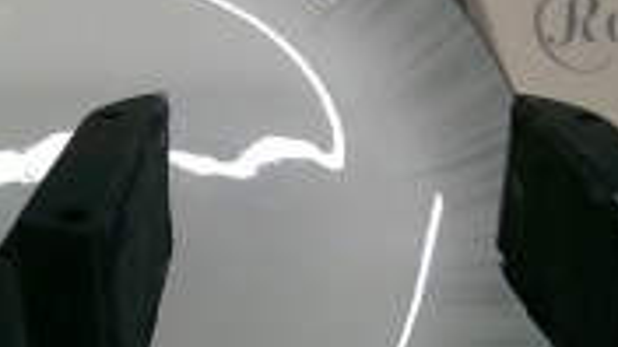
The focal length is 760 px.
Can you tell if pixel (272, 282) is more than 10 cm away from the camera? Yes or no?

Yes

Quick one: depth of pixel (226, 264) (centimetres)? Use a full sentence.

Pixel (226, 264) has a depth from the camera of 16.8 cm.

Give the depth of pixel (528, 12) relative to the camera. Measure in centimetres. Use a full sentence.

The estimated depth of pixel (528, 12) from the camera is 23.7 cm.

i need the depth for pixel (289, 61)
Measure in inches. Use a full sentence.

The distance between the lens and pixel (289, 61) is 7.6 in.

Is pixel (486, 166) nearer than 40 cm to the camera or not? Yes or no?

Yes

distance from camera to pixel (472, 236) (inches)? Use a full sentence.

Pixel (472, 236) is at a depth of 7.1 in.

